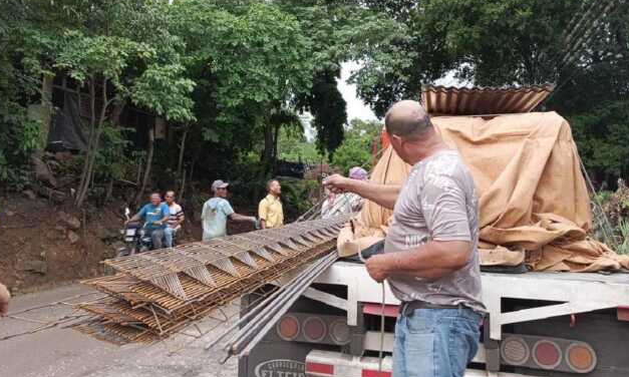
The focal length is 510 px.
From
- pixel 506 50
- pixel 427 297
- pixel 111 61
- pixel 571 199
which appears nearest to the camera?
pixel 427 297

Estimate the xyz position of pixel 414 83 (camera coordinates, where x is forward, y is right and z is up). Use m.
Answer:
(19.47, 3.82, 3.99)

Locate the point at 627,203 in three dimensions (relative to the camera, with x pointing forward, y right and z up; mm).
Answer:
(10034, 6136, -285)

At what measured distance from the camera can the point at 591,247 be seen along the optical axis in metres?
3.06

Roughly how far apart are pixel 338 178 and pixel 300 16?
43.3ft

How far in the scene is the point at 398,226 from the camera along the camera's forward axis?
227 centimetres

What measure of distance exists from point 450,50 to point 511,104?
42.2ft

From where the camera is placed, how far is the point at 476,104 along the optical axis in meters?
4.21

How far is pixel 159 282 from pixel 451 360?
136cm

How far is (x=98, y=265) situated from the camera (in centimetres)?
1002

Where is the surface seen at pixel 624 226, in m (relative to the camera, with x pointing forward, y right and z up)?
(9.05, 5.48, -0.67)

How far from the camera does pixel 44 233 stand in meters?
9.50

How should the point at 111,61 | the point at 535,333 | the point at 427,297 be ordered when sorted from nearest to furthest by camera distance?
the point at 427,297, the point at 535,333, the point at 111,61

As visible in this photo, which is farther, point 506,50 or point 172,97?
point 506,50

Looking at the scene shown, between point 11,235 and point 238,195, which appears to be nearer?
point 11,235

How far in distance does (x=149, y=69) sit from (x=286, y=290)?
780 centimetres

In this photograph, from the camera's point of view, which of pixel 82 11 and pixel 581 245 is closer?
pixel 581 245

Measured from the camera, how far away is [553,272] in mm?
2970

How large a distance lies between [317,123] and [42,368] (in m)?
17.0

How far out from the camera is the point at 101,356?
5.03 meters

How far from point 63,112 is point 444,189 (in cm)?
1314

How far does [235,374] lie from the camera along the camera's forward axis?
14.9 ft

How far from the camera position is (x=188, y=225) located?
1435 centimetres
